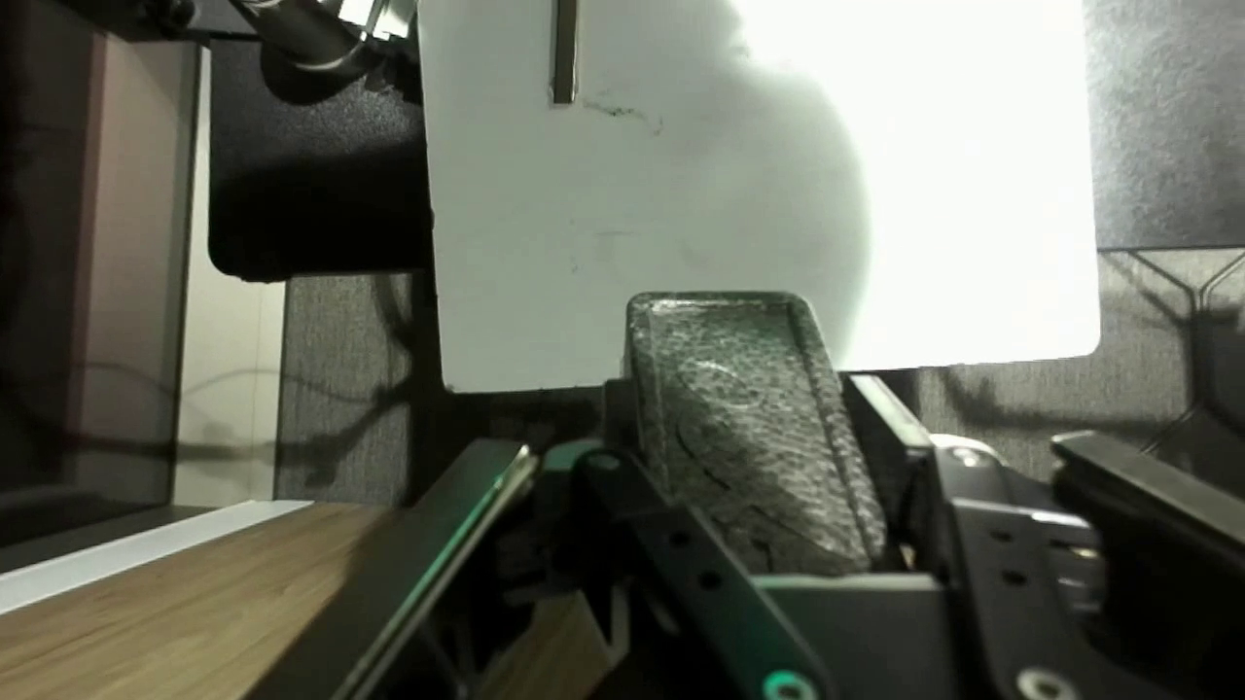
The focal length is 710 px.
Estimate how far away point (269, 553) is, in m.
1.082
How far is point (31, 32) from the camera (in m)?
1.265
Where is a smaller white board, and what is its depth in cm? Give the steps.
Position in the image: (642, 213)
Opposite edges: (430, 197), (1089, 173)
Span in the image = sqrt((1089 - 430)^2 + (197 - 173)^2) = 659 px
Real span: about 30.4 cm
Depth = focal length * real span / span in the image = 710 * 30.4 / 659 = 32.8 cm
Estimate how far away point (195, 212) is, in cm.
144.3
